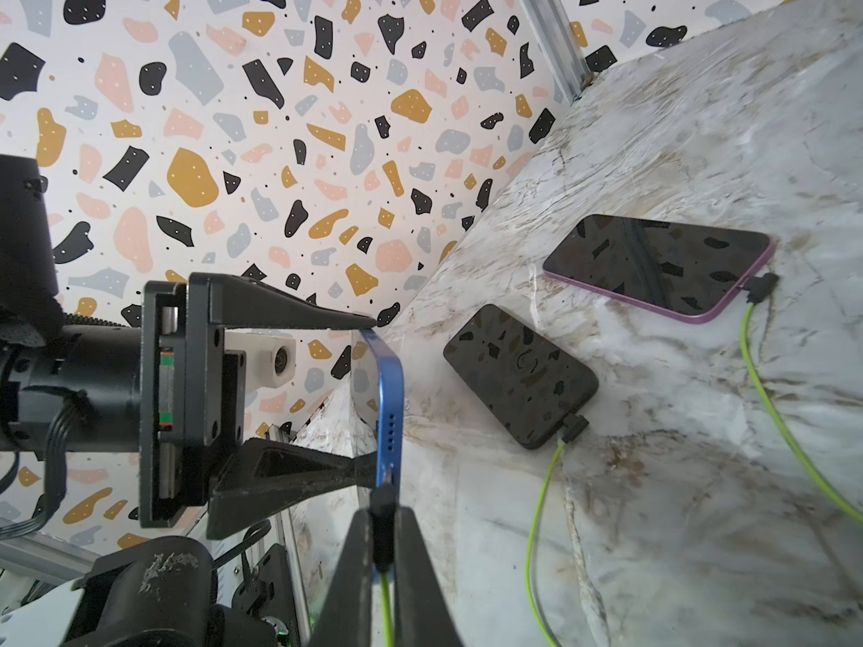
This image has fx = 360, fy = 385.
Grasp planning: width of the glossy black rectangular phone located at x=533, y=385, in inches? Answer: 2.8 inches.
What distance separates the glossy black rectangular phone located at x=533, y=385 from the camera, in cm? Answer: 28.2 centimeters.
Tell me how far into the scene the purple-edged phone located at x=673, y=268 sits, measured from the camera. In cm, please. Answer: 26.1 centimeters.
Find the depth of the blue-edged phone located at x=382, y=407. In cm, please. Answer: 10.8 centimeters.
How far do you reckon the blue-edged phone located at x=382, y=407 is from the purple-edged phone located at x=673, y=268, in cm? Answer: 26.6 centimeters.
